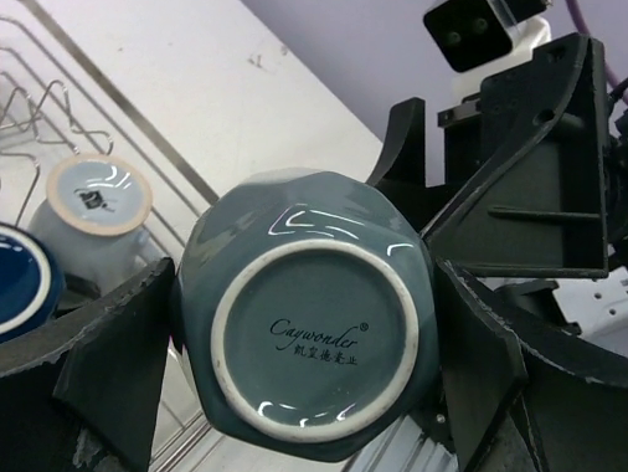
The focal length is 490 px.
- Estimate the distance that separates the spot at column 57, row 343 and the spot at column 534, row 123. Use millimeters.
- approx 174 mm
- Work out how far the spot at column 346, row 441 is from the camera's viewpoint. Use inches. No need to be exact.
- Roughly 4 in from the viewpoint.
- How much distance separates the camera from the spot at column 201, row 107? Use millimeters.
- Maybe 606 mm.
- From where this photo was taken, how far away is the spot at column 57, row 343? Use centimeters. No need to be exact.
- The spot at column 57, row 343 sits about 9 cm away.
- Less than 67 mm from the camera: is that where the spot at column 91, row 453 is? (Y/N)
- N
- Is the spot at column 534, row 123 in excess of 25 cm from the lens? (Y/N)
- N
